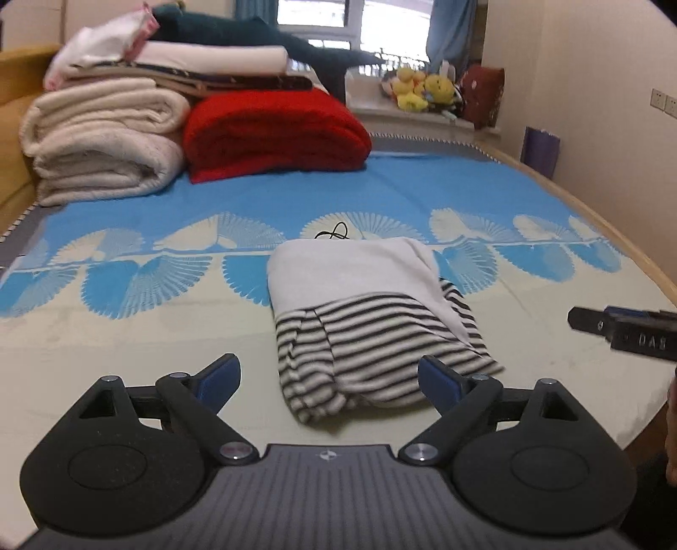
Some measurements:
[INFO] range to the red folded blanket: 81.7 centimetres
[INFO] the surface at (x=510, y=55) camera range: 120.5 centimetres
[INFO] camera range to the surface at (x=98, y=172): 72.2 centimetres
